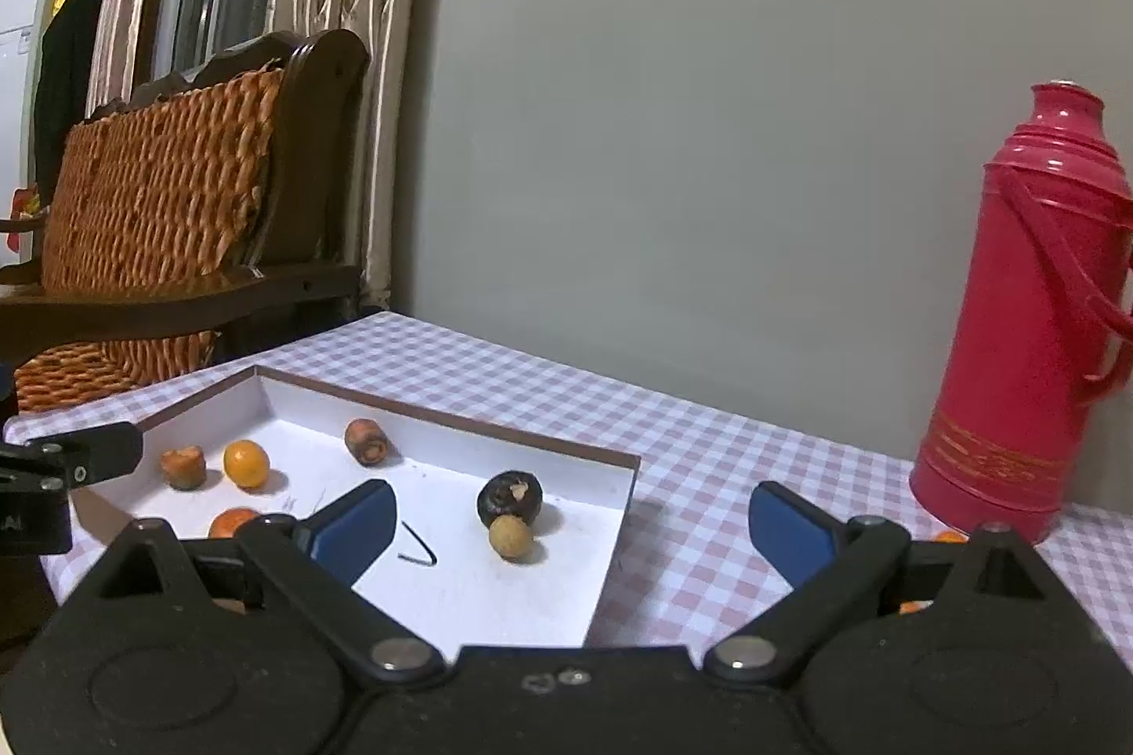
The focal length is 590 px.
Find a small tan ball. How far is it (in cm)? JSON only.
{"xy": [509, 537], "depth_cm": 32.3}
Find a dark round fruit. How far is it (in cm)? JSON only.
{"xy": [509, 497], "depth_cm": 35.0}
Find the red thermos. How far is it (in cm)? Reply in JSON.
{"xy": [1043, 333], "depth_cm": 32.0}
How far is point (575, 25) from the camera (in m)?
0.62
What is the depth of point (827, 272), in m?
0.54
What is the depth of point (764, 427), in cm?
54.9
